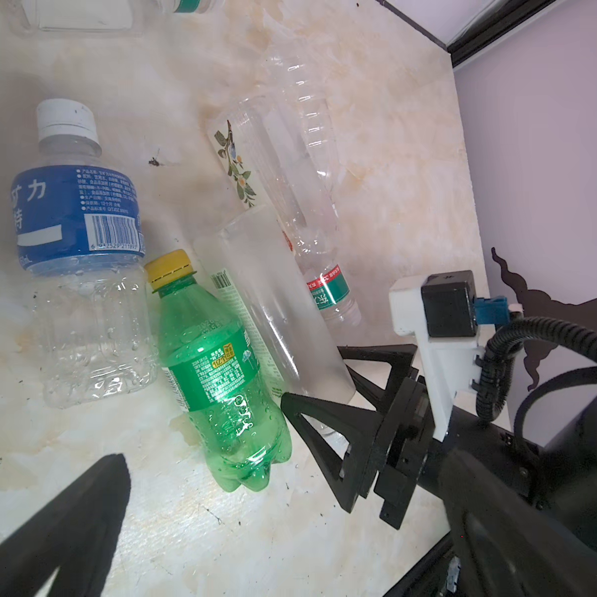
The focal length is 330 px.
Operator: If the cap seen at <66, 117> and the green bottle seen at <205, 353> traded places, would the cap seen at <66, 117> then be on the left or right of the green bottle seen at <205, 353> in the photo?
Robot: right
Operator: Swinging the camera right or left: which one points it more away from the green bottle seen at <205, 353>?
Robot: right
